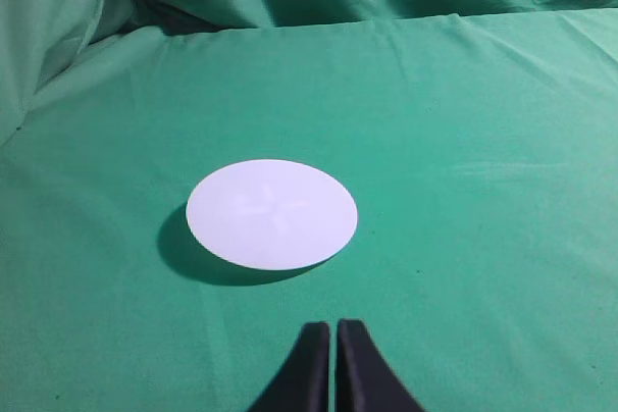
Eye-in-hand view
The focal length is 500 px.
Does the hand's line of travel pass the flat white round plate at (272, 214) at a distance of 0.04 meters or less? Answer: no
